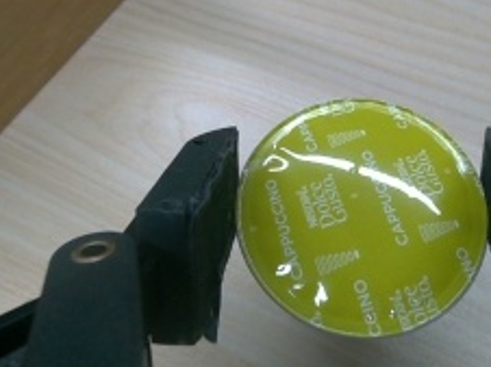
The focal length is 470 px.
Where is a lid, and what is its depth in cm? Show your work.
Location: (361, 218)
Opposite edges: (237, 218), (485, 218)
Apparent span = 485 - 237 = 248 px
Physical span ~ 4.5 cm
Depth = focal length * physical span / apparent span = 470 * 4.5 / 248 = 8.5 cm
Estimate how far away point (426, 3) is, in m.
0.222
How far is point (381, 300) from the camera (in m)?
0.078
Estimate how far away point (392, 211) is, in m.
0.083
